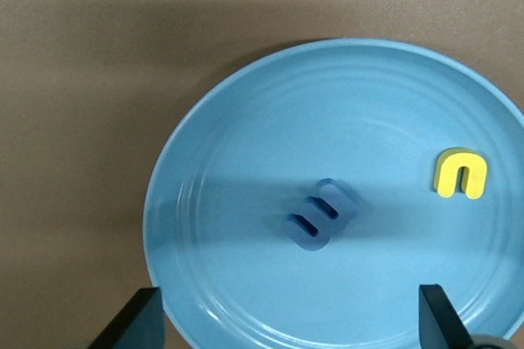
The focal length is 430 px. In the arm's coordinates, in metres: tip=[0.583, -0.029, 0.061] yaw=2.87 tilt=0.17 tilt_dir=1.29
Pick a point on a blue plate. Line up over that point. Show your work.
Blue plate: pixel (299, 322)
Spot straight below the gripper: (297, 221)
Error right in the picture ≈ -0.001 m
Error up in the picture ≈ -0.065 m
Picture right, in the arm's axes = (cos(yaw), sin(yaw)) = (cos(2.87), sin(2.87)) = (-0.963, 0.268)
Picture up, in the arm's axes = (-sin(yaw), cos(yaw)) = (-0.268, -0.963)
Move = error right × picture right + error up × picture up = -0.001 × (-0.963, 0.268) + (-0.065) × (-0.268, -0.963) = (0.018, 0.062) m
Target = tip + move = (0.583, -0.029) + (0.018, 0.062) = (0.601, 0.033) m
Length of the move = √(0.018² + 0.062²) = 0.065 m
Already lined up (within 0.02 m)? 0.065 ≥ 0.02, so no
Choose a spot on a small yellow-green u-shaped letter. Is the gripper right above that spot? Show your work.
Small yellow-green u-shaped letter: pixel (458, 159)
Spot straight below the gripper: (297, 221)
Error right in the picture ≈ 0.078 m
Error up in the picture ≈ 0.032 m
Picture right, in the arm's axes = (cos(yaw), sin(yaw)) = (cos(2.87), sin(2.87)) = (-0.963, 0.268)
Picture up, in the arm's axes = (-sin(yaw), cos(yaw)) = (-0.268, -0.963)
Move = error right × picture right + error up × picture up = 0.078 × (-0.963, 0.268) + 0.032 × (-0.268, -0.963) = (-0.084, -0.010) m
Target = tip + move = (0.583, -0.029) + (-0.084, -0.010) = (0.499, -0.039) m
Length of the move = √((-0.084)² + (-0.010)²) = 0.085 m
Lined up (within 0.02 m)? 0.085 ≥ 0.02, so no
